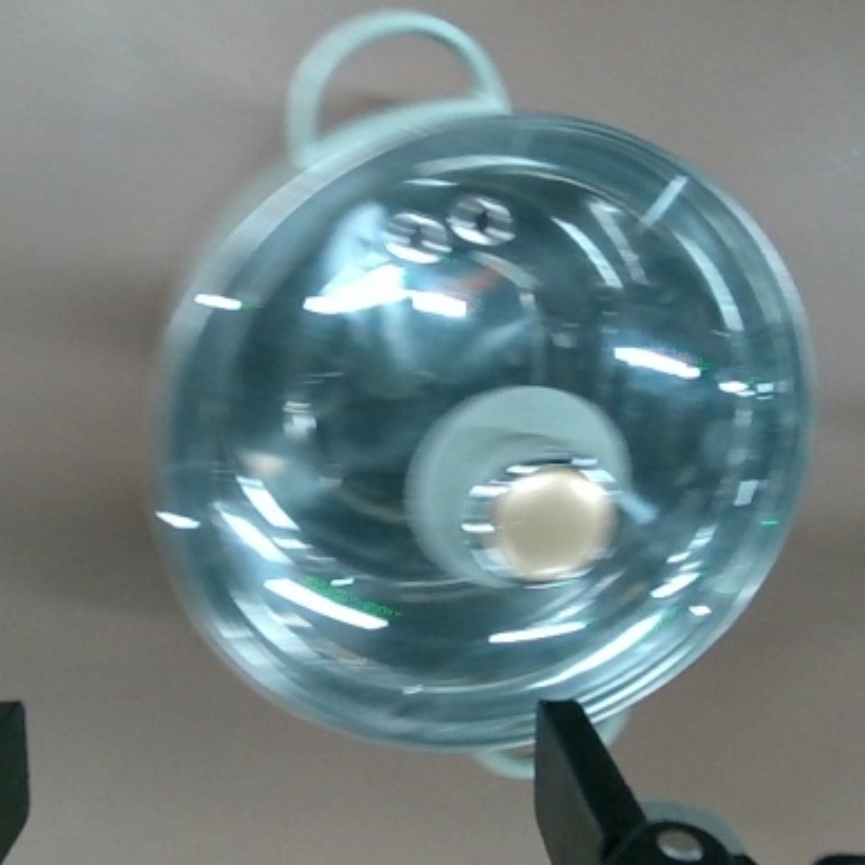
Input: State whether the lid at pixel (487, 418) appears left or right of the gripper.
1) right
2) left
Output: 1)
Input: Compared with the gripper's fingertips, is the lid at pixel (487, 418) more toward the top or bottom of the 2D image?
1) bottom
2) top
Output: 2)
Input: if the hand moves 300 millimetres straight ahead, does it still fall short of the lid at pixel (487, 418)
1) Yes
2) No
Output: 2)
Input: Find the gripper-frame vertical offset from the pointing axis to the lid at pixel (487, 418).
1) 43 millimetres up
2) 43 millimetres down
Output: 1)
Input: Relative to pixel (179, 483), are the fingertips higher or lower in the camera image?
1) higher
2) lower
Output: 2)
